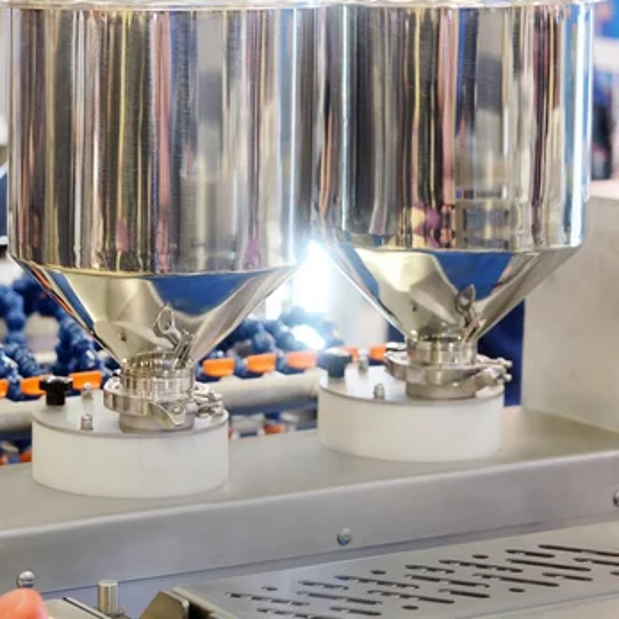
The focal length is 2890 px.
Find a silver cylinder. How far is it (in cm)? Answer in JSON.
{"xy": [453, 147], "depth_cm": 285.7}
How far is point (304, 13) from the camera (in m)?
2.780
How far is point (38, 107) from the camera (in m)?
2.771
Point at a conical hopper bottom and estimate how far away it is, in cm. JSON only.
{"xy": [157, 307], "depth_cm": 278.0}
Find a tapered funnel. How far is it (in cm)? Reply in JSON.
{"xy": [161, 156], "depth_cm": 270.7}
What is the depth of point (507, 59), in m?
2.843
